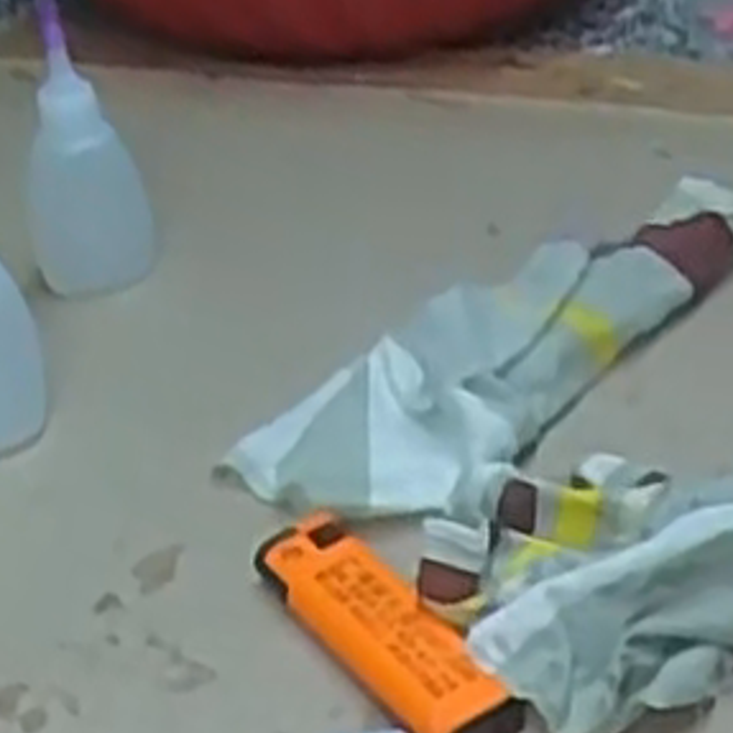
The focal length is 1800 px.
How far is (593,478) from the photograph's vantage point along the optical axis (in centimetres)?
44.3

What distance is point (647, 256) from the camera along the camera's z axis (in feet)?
1.695

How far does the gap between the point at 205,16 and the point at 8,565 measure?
0.287 metres

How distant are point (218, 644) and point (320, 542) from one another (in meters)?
0.036

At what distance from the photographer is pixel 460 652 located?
40.1 centimetres

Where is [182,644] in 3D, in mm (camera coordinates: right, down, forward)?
(-44, 66, 427)

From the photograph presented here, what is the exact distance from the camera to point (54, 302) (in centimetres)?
56.7

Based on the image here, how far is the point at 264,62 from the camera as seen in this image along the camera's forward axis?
2.254 feet

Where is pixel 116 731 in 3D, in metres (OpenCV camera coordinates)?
(-0.057, 0.083, 0.407)

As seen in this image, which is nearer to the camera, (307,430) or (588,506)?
(588,506)

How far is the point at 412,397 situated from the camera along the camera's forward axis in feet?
1.593

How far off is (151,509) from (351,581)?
0.073 meters

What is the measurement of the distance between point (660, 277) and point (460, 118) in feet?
0.507

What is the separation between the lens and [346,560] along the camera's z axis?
0.431m

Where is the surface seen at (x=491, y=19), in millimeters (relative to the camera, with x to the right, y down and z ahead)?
(48, -131, 696)

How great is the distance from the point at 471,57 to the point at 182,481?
0.268 meters

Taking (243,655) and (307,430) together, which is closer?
(243,655)

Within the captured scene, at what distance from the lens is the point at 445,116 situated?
0.650 m

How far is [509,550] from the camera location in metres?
0.432

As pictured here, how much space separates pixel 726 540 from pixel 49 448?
0.195m
